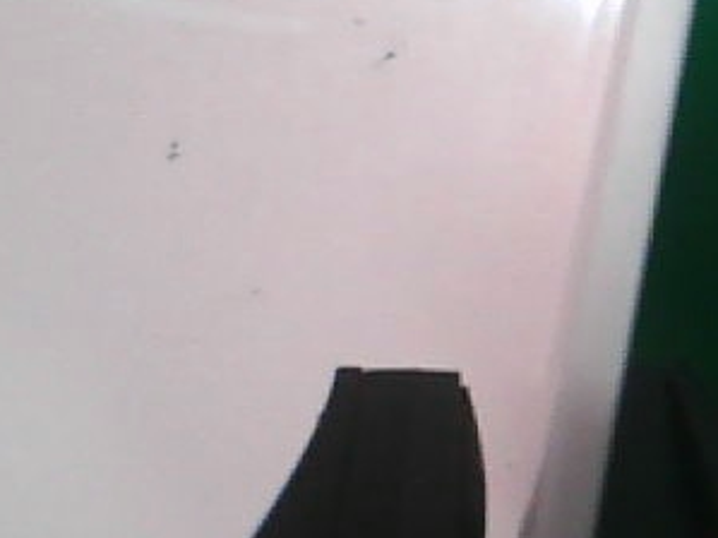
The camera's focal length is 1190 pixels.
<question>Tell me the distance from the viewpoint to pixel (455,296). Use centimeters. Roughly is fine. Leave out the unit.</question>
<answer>20</answer>
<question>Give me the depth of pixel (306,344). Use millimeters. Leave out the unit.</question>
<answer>203</answer>
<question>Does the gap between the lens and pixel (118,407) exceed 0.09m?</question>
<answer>yes</answer>
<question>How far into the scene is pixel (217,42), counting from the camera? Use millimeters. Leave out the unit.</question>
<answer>205</answer>
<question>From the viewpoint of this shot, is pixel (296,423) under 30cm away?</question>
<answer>yes</answer>
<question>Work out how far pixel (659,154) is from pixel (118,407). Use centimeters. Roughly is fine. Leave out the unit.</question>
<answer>10</answer>
